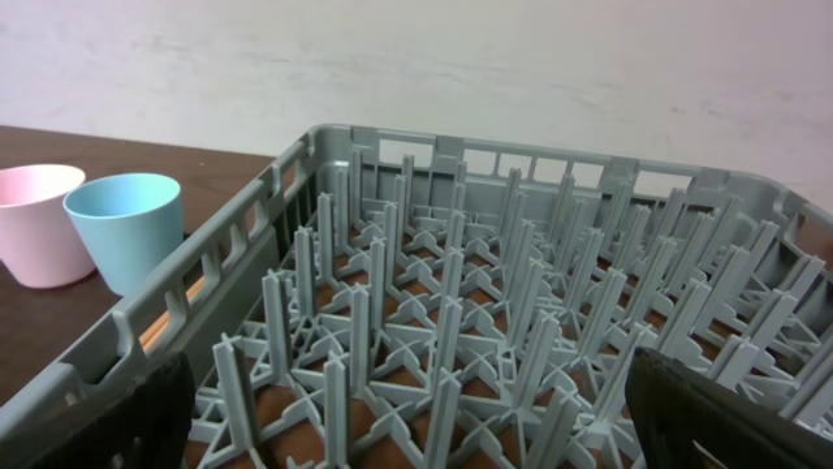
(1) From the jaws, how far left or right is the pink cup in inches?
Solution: 11.2in left.
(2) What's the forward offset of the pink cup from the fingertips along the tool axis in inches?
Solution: 8.4in.
